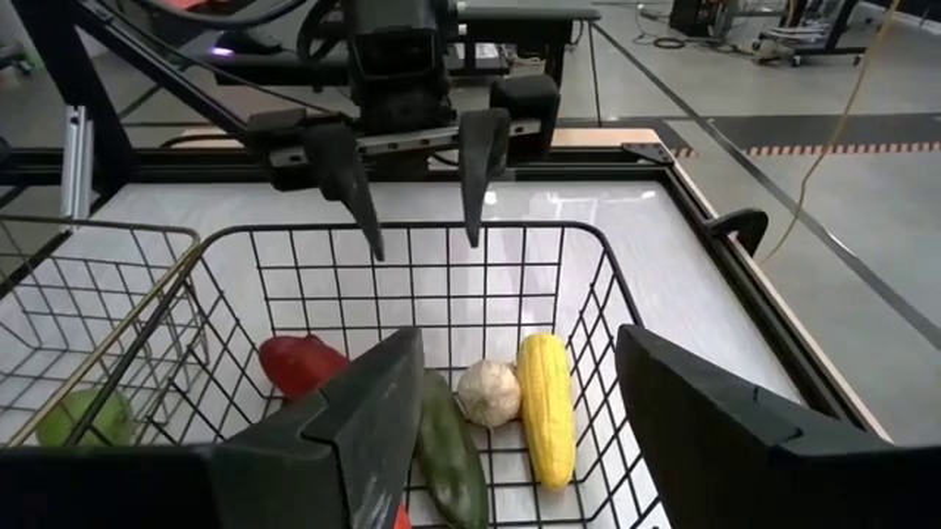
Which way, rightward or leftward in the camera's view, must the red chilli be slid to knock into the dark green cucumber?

rightward

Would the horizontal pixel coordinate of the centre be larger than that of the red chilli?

yes

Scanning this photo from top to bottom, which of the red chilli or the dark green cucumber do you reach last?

the dark green cucumber

